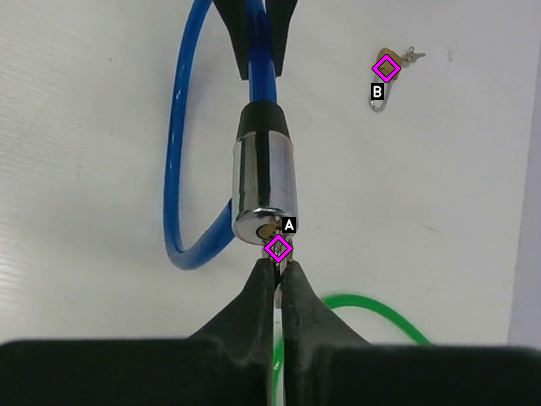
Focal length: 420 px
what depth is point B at 0.471 m
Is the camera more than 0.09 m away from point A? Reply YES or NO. YES
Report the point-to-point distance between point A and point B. 0.386 m
